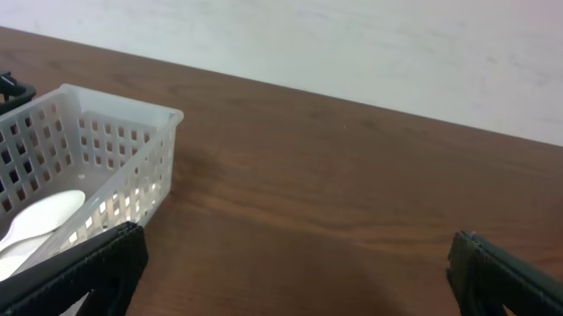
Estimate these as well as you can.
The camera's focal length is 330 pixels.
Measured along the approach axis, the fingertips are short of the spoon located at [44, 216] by 15 centimetres.
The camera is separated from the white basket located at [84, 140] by 33 centimetres.
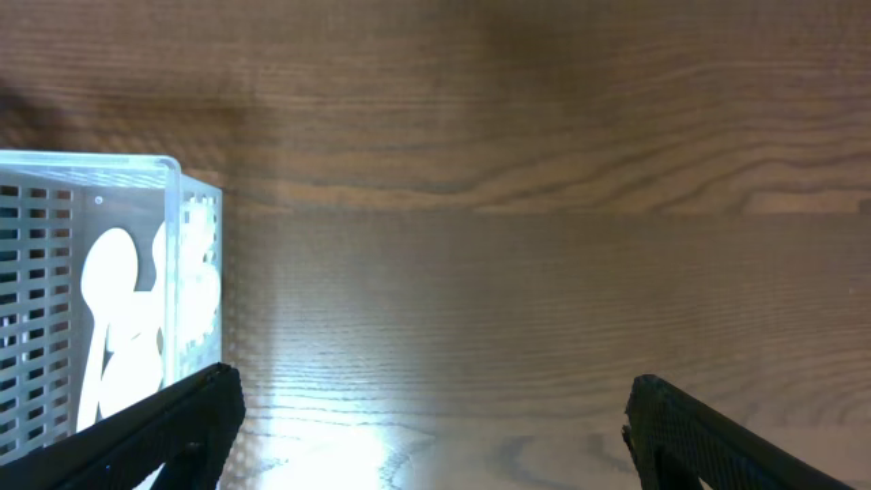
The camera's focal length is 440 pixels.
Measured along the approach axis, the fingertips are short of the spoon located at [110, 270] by 21 centimetres.
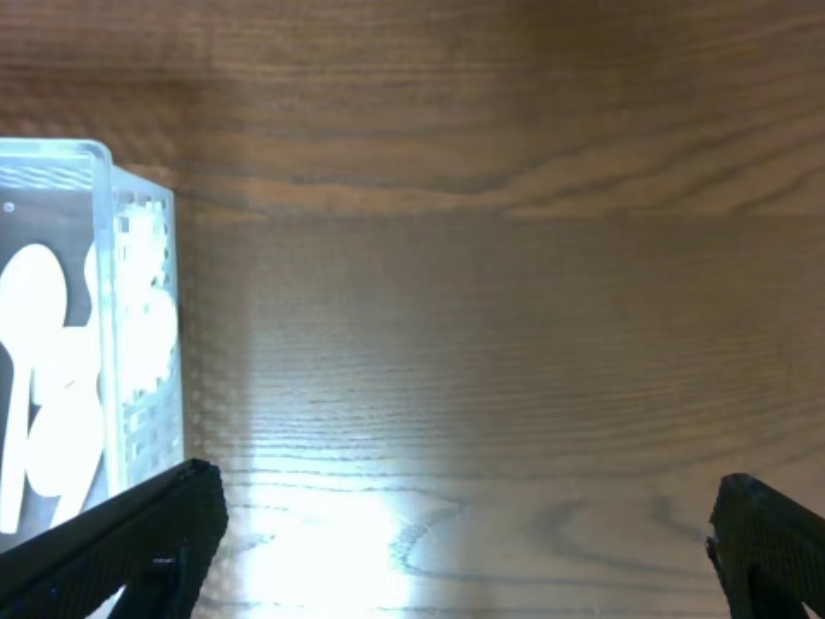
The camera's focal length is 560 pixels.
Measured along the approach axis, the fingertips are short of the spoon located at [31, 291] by 21 centimetres.
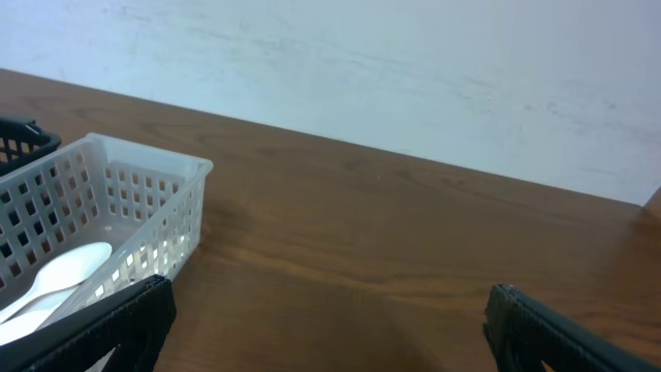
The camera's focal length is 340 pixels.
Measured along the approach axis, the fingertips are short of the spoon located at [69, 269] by 15 centimetres.
